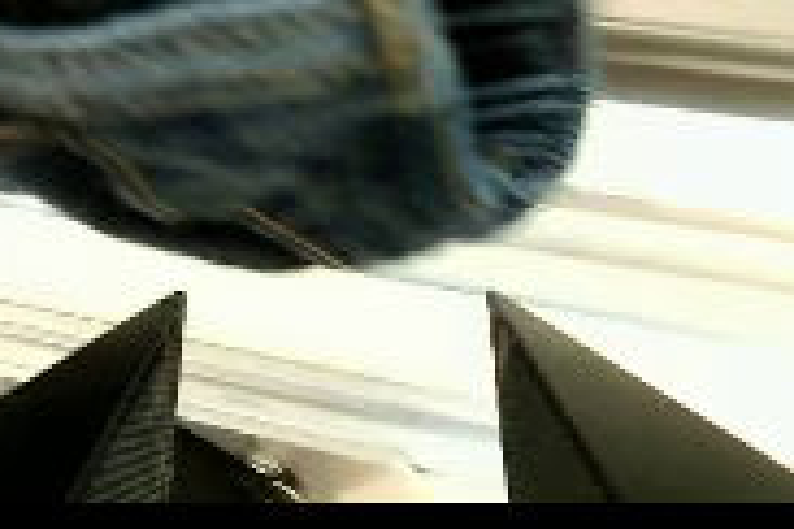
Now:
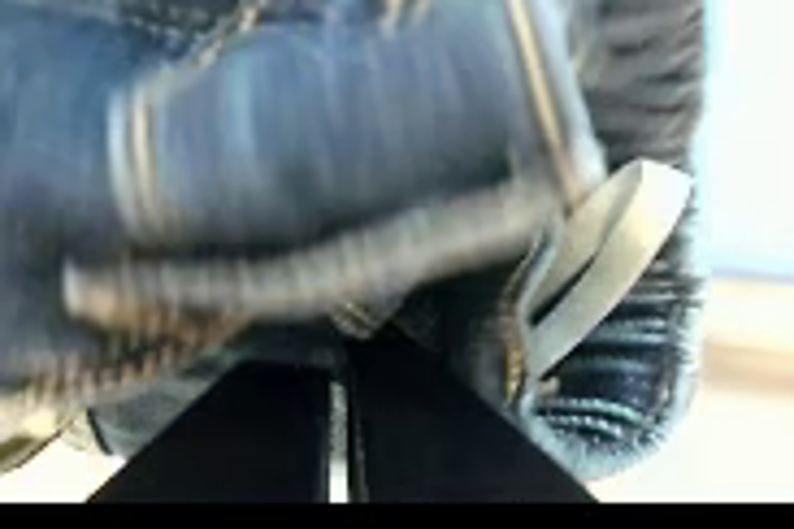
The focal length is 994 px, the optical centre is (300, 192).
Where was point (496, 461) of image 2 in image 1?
on the gripper
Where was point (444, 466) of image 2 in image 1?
on the gripper
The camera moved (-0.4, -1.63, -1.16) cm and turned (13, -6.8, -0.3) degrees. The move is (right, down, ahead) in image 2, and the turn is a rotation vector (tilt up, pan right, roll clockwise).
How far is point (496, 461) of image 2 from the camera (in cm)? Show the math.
Match in image 1: it moves with the camera, so can't triangulate
Estimated depth ≈ 10.5 cm
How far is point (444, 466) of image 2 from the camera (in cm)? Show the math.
Match in image 1: it moves with the camera, so can't triangulate
Estimated depth ≈ 10.5 cm
